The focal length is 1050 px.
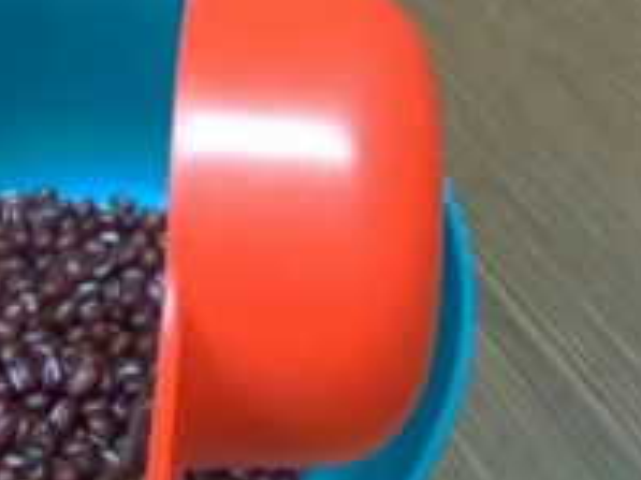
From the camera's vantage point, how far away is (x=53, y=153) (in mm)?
275

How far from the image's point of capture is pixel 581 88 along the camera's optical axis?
39.5cm

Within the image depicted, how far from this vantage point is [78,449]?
0.225m

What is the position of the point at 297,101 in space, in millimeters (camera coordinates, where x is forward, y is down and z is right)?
(114, -15, -3)

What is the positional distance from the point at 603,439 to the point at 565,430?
0.011m

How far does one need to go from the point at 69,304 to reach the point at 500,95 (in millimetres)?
198

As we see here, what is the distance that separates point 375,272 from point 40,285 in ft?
0.522

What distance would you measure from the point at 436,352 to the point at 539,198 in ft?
0.560

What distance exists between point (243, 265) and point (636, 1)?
0.359m

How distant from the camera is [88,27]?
25.3 cm

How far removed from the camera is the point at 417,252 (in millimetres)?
117

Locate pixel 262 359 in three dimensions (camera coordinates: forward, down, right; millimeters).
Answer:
(113, 13, -7)

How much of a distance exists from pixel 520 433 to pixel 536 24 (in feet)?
0.584

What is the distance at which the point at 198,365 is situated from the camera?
4.42 inches

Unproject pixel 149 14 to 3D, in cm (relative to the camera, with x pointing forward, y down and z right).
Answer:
(24.9, -5.5, -4.2)

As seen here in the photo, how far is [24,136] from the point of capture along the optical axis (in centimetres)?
27.1

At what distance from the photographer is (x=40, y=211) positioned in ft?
0.888

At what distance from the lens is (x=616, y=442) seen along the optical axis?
1.009ft
